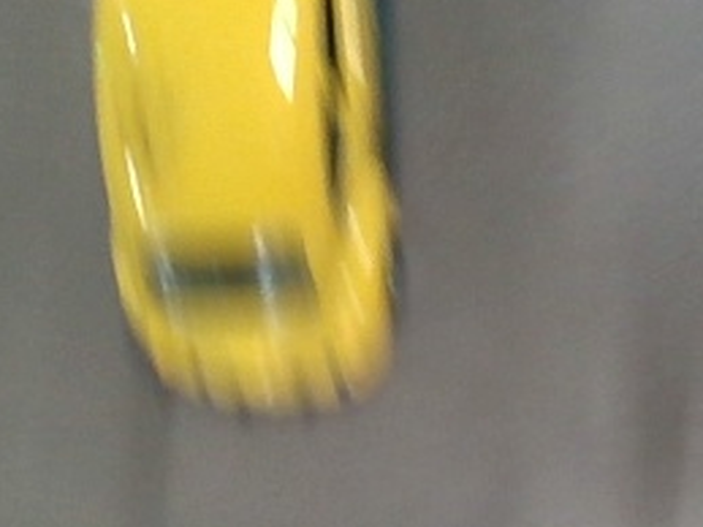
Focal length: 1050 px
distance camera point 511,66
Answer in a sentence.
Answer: I'd say 188 mm.
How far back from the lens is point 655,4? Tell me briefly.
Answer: Looks like 184 mm.
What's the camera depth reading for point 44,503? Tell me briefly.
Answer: 203 mm or so.
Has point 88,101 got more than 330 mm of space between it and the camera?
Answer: no
